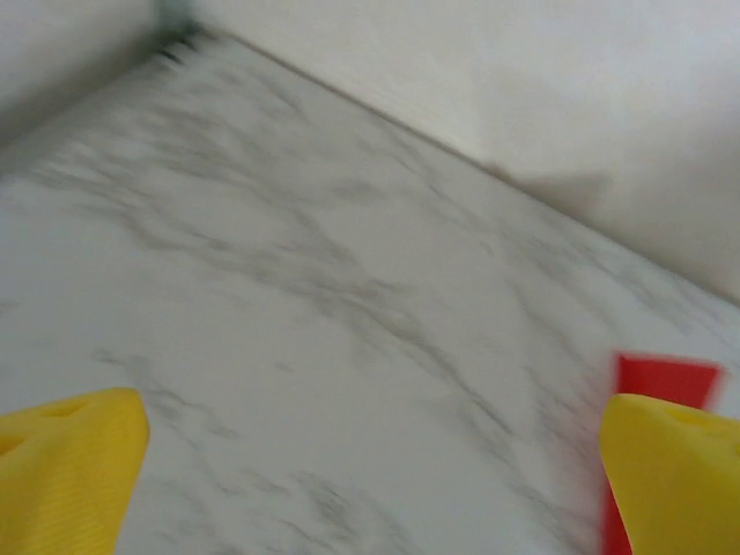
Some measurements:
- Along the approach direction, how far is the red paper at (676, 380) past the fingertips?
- Roughly 16.2 cm ahead of the tips.
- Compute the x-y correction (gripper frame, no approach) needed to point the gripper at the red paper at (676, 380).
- Shift 20.3 cm to the right and 13.7 cm down.
